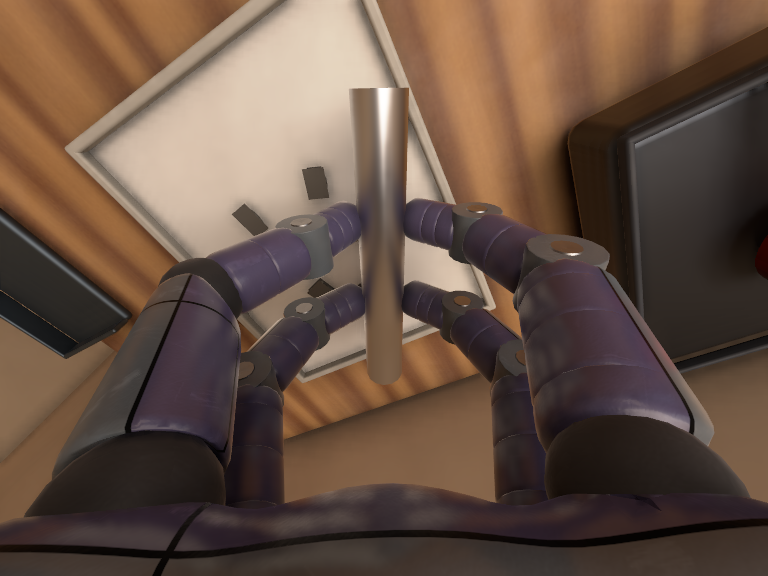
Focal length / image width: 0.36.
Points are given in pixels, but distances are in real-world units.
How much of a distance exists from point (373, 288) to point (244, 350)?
18.1cm

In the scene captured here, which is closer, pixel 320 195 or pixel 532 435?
pixel 532 435

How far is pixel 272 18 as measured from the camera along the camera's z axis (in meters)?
0.14

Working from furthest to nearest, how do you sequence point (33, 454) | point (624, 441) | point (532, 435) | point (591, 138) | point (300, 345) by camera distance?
1. point (33, 454)
2. point (591, 138)
3. point (300, 345)
4. point (532, 435)
5. point (624, 441)

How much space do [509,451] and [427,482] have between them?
0.20 meters

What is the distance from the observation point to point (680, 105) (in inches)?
5.22

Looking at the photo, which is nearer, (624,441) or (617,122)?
(624,441)

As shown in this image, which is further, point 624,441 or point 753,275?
point 753,275

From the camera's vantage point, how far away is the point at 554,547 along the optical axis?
0.03 metres

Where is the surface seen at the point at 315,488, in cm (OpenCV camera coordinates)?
(-6.6, 19.2, 28.9)

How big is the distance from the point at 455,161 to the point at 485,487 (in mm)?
231

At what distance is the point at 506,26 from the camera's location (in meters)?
0.15

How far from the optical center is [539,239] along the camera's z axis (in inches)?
3.58

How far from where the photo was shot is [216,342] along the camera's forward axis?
64mm

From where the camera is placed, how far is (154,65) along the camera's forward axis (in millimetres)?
158

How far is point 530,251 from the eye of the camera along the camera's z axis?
8.5cm

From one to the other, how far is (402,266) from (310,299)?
4.8cm

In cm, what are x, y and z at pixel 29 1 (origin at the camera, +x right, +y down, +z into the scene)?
(-16.8, -13.6, 14.3)

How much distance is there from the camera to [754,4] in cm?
14.9

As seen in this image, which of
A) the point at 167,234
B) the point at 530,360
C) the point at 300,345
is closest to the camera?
the point at 530,360

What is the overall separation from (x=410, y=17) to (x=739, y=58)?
15.0 cm

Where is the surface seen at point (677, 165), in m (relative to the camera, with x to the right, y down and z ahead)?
(0.138, -0.058, 0.142)

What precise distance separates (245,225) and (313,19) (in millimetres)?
115
